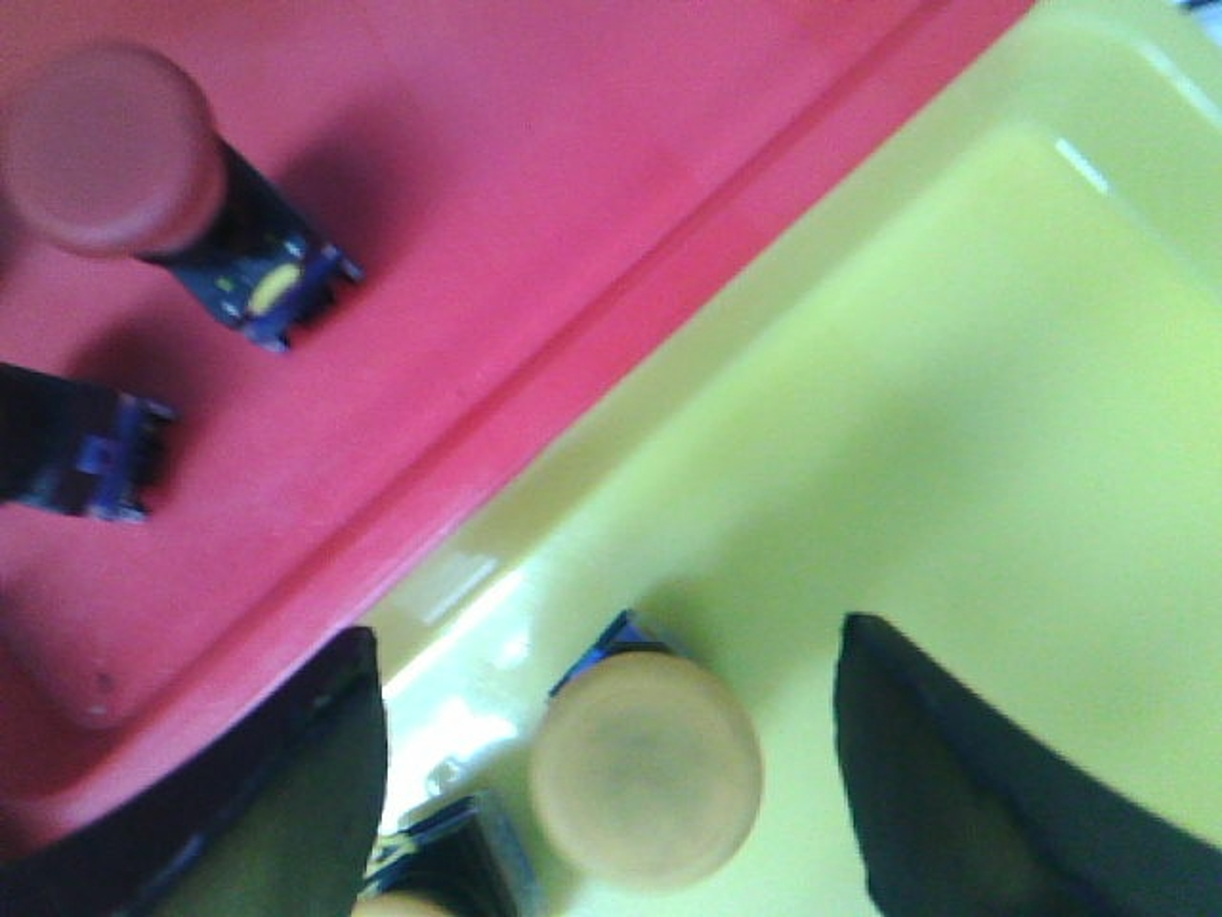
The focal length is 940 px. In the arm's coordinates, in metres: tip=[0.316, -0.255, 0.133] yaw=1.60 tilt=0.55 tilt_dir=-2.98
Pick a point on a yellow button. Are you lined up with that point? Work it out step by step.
Yellow button: at (644, 770)
Where the gripper would land: (648, 673)
Error right in the picture: about -0.001 m
Error up in the picture: about -0.016 m
Picture right, in the arm's axes = (cos(yaw), sin(yaw)) = (cos(1.60), sin(1.60)) = (-0.029, 1.000)
Picture up, in the arm's axes = (-sin(yaw), cos(yaw)) = (-1.000, -0.029)
Move = error right * picture right + error up * picture up = -0.001 * (-0.029, 1.000) + (-0.016) * (-1.000, -0.029) = (0.016, -0.001) m
Goal = tip + move = (0.316, -0.255) + (0.016, -0.001) = (0.332, -0.256) m
Length of the move = sqrt(0.016^2 + (-0.001)^2) = 0.016 m
Lined up (within 0.02 m)? 0.016 < 0.02, so yes
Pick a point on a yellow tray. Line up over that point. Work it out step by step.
Yellow tray: at (955, 421)
Where the gripper would land: (648, 673)
Error right in the picture: about 0.072 m
Error up in the picture: about 0.054 m
Picture right, in the arm's axes = (cos(yaw), sin(yaw)) = (cos(1.60), sin(1.60)) = (-0.029, 1.000)
Picture up, in the arm's axes = (-sin(yaw), cos(yaw)) = (-1.000, -0.029)
Move = error right * picture right + error up * picture up = 0.072 * (-0.029, 1.000) + 0.054 * (-1.000, -0.029) = (-0.056, 0.070) m
Goal = tip + move = (0.316, -0.255) + (-0.056, 0.070) = (0.260, -0.185) m
Length of the move = sqrt((-0.056)^2 + 0.070^2) = 0.090 m
Lined up before moving (within 0.02 m)? 0.090 >= 0.02, so no
